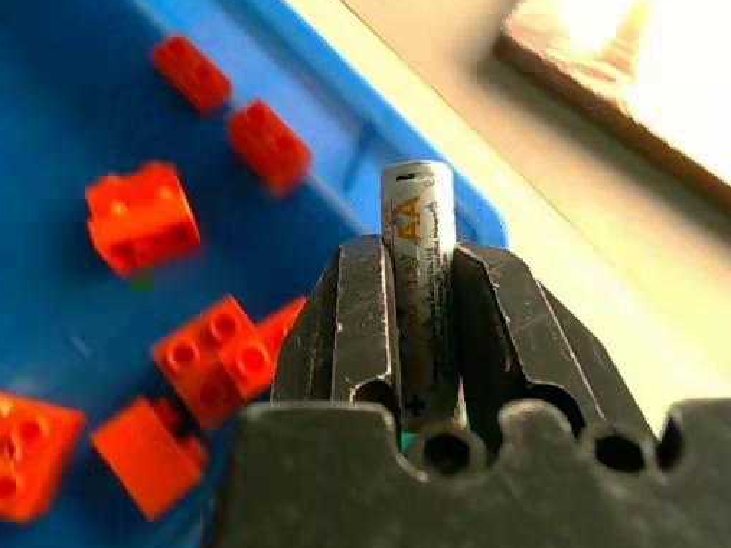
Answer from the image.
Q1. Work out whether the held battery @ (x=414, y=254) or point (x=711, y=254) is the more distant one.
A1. Point (x=711, y=254).

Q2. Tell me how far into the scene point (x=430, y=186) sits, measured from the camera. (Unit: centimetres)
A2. 11 centimetres.

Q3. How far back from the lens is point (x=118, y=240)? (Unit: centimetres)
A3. 18 centimetres.

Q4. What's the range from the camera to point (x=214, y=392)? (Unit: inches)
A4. 7 inches.

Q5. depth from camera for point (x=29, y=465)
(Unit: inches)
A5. 6 inches.

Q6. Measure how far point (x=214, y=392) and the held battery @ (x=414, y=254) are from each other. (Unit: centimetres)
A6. 10 centimetres.

